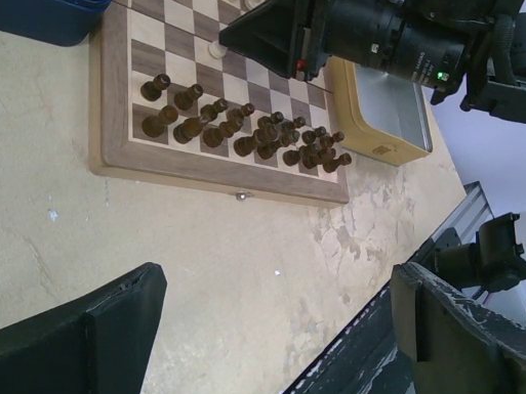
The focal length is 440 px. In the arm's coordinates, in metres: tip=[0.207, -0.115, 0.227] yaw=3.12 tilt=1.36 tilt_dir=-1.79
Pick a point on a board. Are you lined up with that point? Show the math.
Board: at (167, 14)
Going straight down, the gripper lands at: (61, 339)
Error right in the image: about 0.014 m
Error up in the image: about 0.282 m
Image right, in the arm's axes = (cos(yaw), sin(yaw)) = (cos(3.12), sin(3.12)) = (-1.000, 0.022)
Image up, in the arm's axes = (-sin(yaw), cos(yaw)) = (-0.022, -1.000)
Move = error right * image right + error up * image up = 0.014 * (-1.000, 0.022) + 0.282 * (-0.022, -1.000) = (-0.020, -0.282) m
Goal = tip + move = (0.207, -0.115) + (-0.020, -0.282) = (0.187, -0.397) m
Length of the move = sqrt((-0.020)^2 + (-0.282)^2) = 0.283 m
Lined up (within 0.02 m)? 0.283 >= 0.02, so no
